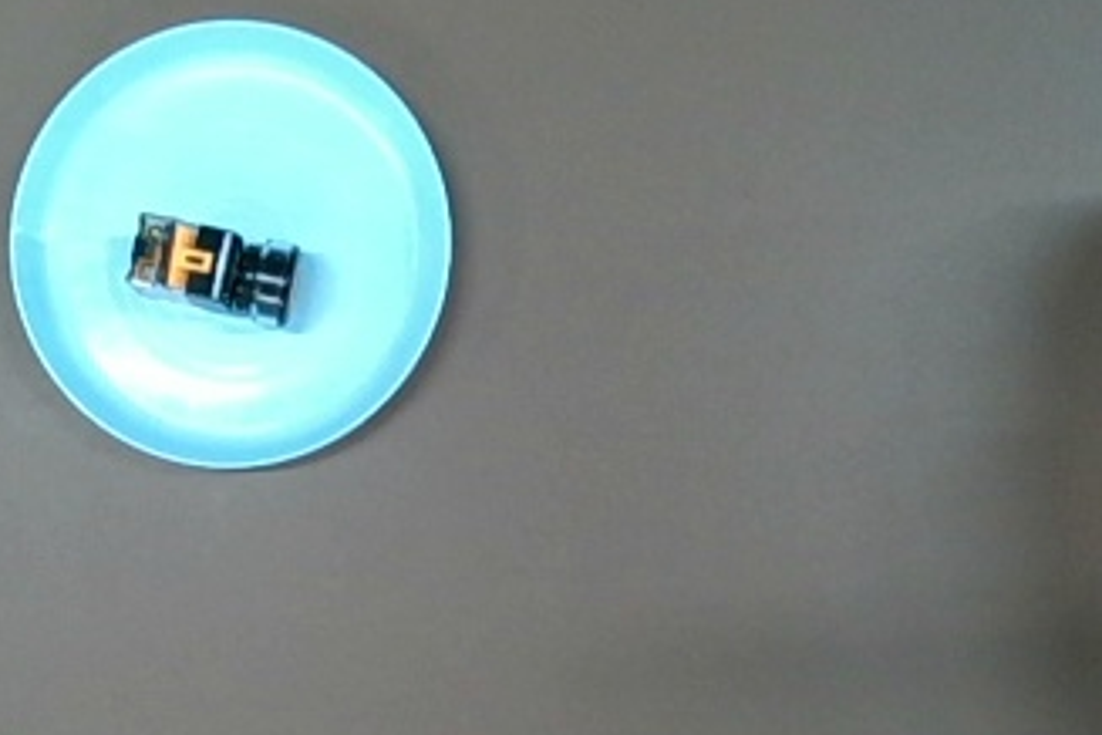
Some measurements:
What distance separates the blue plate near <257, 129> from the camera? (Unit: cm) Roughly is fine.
It's about 56 cm away.
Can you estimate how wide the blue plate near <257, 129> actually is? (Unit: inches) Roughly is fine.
The blue plate near <257, 129>: about 7 in.
